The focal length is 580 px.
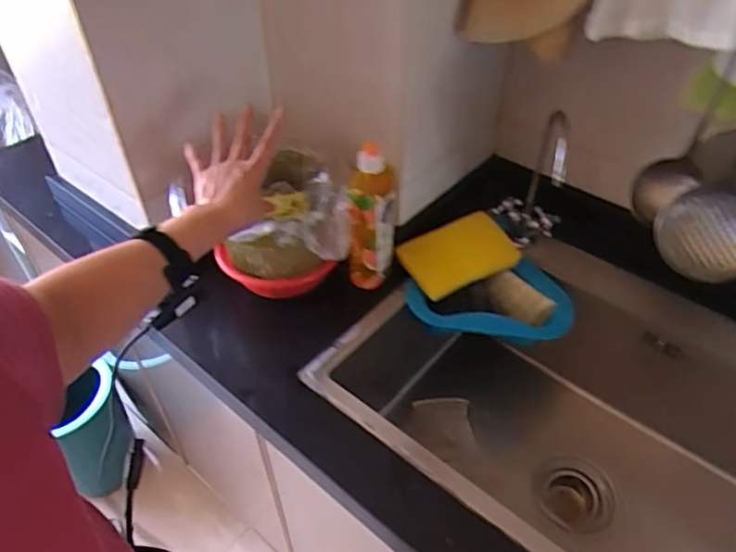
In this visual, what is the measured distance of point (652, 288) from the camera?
82.8cm

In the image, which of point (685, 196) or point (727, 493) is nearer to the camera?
point (685, 196)

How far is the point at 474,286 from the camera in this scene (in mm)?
853

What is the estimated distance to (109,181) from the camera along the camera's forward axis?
0.829m

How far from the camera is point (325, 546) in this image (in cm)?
108.8

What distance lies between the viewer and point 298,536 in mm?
1114

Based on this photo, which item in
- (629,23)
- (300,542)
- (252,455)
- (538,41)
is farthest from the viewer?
(252,455)

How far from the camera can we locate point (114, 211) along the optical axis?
0.881 metres

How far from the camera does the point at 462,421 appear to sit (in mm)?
874

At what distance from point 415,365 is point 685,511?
461 mm

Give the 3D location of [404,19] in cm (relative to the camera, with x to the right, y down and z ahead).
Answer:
(4.7, -32.7, 73.9)

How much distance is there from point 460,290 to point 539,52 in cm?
32.3

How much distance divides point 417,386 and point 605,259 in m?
0.354

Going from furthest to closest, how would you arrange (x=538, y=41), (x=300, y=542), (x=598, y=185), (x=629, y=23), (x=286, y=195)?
(x=300, y=542)
(x=598, y=185)
(x=286, y=195)
(x=538, y=41)
(x=629, y=23)

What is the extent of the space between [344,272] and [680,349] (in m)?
0.470

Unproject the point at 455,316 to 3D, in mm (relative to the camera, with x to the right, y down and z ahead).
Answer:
(120, 55, 797)

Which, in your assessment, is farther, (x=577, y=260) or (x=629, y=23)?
(x=577, y=260)

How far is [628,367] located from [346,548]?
1.980ft

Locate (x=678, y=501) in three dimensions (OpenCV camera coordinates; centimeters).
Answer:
(47.3, 34.4, 88.2)

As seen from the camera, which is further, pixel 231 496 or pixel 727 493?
pixel 231 496

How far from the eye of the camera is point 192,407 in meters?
1.333

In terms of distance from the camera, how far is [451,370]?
0.959 m

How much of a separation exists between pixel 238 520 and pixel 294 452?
0.782 m
